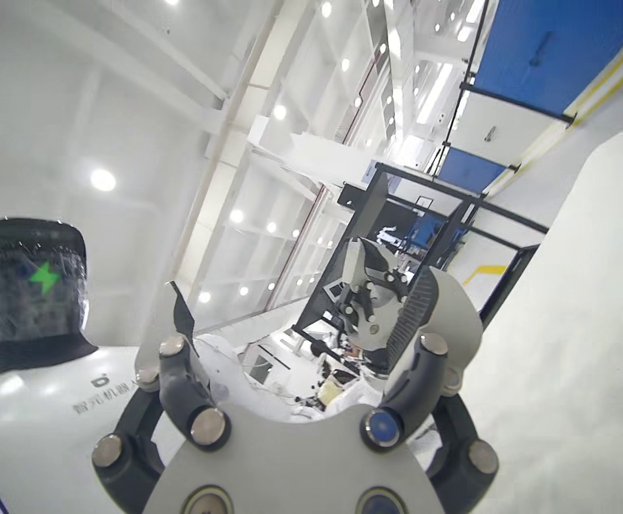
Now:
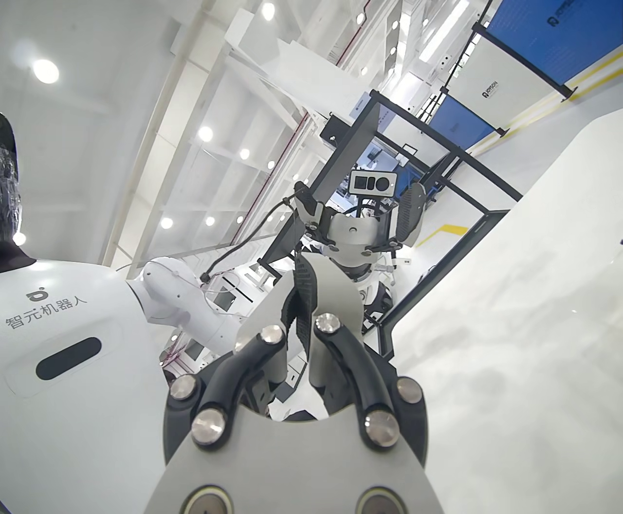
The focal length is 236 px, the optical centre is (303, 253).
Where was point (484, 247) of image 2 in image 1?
[518, 291]
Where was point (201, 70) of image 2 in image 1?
[230, 167]
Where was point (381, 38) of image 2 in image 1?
[378, 113]
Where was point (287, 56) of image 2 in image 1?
[300, 145]
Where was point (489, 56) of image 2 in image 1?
[482, 106]
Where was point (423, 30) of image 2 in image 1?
[416, 98]
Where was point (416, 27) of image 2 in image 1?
[409, 97]
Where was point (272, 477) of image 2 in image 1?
on the gripper
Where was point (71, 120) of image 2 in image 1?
[125, 219]
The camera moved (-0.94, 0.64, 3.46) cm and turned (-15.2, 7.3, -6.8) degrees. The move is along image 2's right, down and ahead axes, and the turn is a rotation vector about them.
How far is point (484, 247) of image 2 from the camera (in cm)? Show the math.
Match in image 1: (518, 291)
Lens distortion: too large to triangulate
Estimated depth ≈ 44.7 cm
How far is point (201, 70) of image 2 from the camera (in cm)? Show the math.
Match in image 1: (230, 167)
Lens distortion: too large to triangulate
Estimated depth ≈ 237.1 cm
